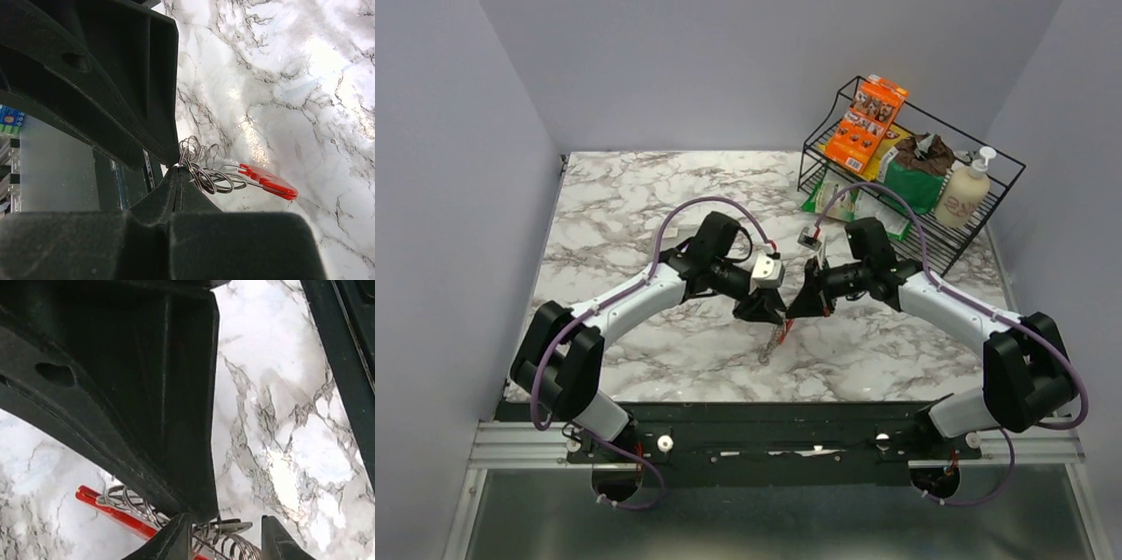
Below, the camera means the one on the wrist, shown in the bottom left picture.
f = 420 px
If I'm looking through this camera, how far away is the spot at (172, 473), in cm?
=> roughly 14.0 cm
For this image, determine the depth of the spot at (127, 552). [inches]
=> roughly 11.1 in
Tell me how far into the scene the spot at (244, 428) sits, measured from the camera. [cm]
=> roughly 31.8 cm
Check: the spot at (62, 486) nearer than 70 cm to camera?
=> yes
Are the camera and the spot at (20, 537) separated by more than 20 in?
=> no
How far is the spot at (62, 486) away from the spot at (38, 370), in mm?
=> roughly 213 mm
